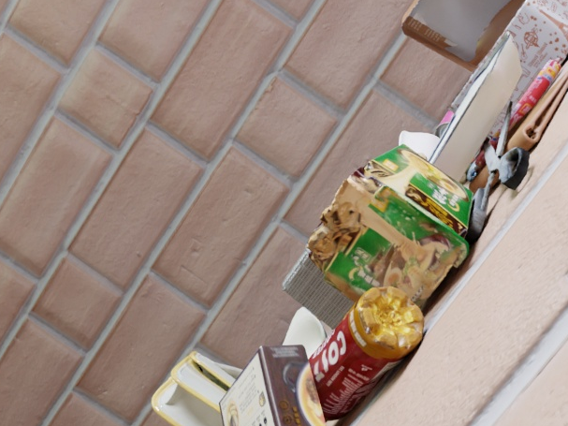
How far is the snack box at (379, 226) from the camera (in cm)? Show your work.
Edge pixels: (440, 170), (349, 299)
True span ≈ 13.5 cm
Span in the image = √((440 − 349)² + (299 − 170)²) = 158 px
Focal length ≈ 860 px
Distance from the camera = focal length × true span / span in the image = 860 × 13.5 / 158 = 73.5 cm
